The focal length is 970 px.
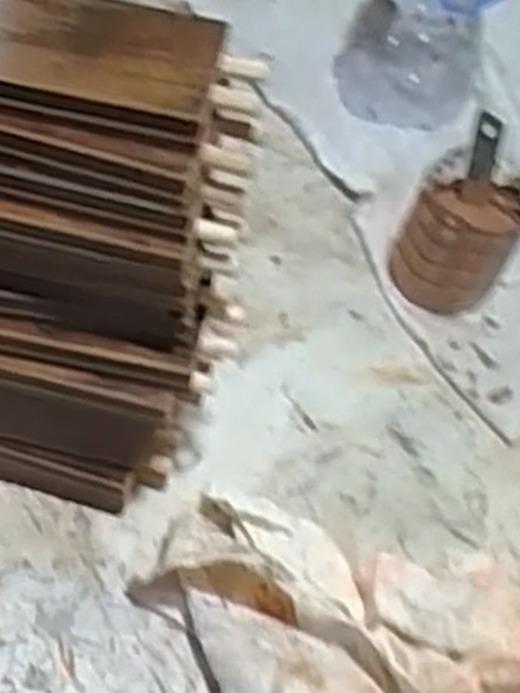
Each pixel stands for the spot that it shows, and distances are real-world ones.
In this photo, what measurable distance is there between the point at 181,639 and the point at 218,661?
3.7 centimetres

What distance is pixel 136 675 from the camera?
437 millimetres

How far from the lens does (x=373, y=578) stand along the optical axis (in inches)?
18.13

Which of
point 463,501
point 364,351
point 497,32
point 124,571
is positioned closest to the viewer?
point 124,571

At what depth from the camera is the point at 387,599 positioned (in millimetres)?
453

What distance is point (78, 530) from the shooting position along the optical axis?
48.5 centimetres

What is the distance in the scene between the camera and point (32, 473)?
478 millimetres

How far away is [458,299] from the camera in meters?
0.62

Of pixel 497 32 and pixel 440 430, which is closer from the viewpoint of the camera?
pixel 440 430

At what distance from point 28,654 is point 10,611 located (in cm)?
2.4

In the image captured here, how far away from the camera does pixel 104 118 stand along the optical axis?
1.200ft

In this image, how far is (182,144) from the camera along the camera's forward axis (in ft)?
1.21

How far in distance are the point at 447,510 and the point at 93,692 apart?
0.22 metres

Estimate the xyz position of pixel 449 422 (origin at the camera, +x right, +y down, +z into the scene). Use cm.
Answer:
(10.7, 4.5, 57.4)

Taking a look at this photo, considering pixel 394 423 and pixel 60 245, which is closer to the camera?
pixel 60 245

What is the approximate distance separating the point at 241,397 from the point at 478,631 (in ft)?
0.62

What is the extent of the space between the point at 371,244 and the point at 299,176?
74mm

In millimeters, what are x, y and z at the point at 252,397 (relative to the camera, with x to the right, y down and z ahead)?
(-5, 29, 562)

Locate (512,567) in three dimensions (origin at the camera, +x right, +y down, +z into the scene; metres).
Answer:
(0.119, 0.105, 0.471)

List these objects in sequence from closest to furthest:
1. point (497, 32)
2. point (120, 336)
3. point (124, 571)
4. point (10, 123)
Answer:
point (10, 123), point (120, 336), point (124, 571), point (497, 32)

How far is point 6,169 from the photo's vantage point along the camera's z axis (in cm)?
37.4

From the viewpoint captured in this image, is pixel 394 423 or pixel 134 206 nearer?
pixel 134 206

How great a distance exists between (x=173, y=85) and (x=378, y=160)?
1.094ft
